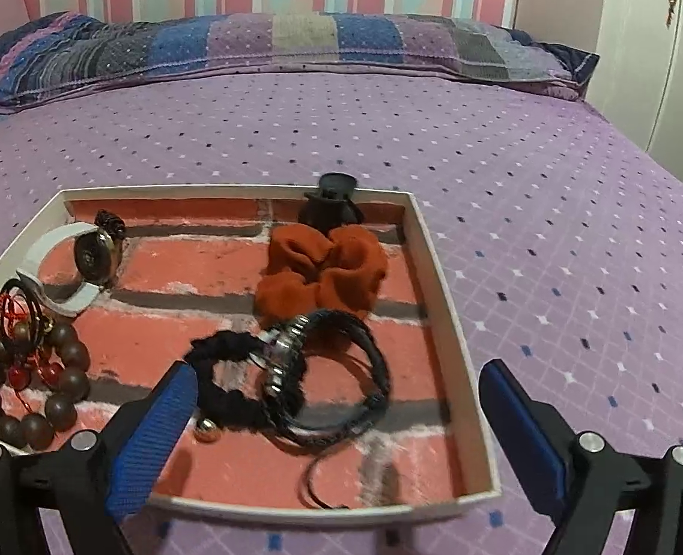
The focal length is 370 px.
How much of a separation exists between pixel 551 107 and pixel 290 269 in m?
0.902

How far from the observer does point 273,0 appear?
115.9 centimetres

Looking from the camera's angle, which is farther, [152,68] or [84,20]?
[84,20]

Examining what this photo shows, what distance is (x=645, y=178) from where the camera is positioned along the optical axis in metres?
0.501

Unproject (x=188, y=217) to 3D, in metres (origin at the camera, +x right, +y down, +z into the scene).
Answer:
(-0.133, -0.051, 0.301)

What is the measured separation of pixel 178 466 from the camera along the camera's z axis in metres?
0.154

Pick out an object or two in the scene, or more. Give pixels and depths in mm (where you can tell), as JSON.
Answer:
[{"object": "white-rimmed tray", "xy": [456, 339], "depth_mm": 191}, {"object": "orange scrunchie", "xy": [323, 269]}, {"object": "black hair clip", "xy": [331, 199], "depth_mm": 269}, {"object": "brown bead bracelet", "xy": [29, 380]}, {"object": "white-strap watch", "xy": [92, 256], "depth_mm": 222}]

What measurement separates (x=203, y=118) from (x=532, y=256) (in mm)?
496

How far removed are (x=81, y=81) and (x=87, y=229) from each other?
88.2cm

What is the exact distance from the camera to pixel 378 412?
18.1 cm

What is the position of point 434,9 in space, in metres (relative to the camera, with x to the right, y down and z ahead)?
(0.395, -1.106, 1.212)

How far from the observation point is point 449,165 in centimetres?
42.2

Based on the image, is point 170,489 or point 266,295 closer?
point 170,489

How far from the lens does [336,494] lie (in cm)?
15.4

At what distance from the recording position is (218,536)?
130 mm

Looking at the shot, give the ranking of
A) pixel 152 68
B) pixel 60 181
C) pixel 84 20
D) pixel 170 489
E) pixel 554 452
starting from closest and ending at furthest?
pixel 554 452 < pixel 170 489 < pixel 60 181 < pixel 152 68 < pixel 84 20

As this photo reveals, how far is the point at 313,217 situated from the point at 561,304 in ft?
0.671

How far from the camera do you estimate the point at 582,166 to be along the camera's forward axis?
0.474 m
